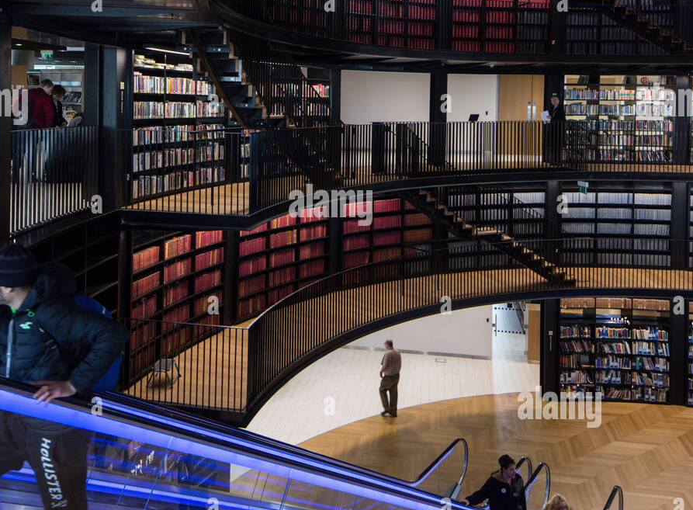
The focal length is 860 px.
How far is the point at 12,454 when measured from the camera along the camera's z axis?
8.38ft

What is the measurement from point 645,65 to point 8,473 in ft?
45.9

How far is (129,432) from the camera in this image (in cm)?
273

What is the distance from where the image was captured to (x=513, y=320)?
18343 millimetres

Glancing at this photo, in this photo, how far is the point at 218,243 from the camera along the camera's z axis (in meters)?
11.8

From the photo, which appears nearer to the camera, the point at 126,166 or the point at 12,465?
the point at 12,465

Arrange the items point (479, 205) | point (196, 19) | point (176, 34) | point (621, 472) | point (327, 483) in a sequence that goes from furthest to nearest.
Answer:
1. point (479, 205)
2. point (621, 472)
3. point (176, 34)
4. point (196, 19)
5. point (327, 483)

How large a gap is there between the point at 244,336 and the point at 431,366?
6.98 m

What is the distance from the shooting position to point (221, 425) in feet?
11.6

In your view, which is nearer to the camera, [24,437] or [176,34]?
[24,437]

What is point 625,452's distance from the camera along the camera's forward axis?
12.7m

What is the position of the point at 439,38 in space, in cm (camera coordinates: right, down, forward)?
(150, -350, 1387)

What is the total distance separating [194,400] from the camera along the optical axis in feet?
26.0

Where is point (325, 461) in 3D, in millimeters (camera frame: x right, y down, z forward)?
(-100, 983, 4113)

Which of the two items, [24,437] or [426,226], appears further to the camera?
[426,226]

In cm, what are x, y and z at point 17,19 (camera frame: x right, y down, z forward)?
(-268, -192, 693)

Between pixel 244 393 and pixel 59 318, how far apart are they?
505cm

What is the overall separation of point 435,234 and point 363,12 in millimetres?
4297

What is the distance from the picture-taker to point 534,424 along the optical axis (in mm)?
13782

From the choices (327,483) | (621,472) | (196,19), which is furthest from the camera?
(621,472)

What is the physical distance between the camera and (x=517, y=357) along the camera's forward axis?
17.1 m

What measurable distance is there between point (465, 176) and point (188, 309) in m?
4.90

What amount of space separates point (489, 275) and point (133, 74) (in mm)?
6702
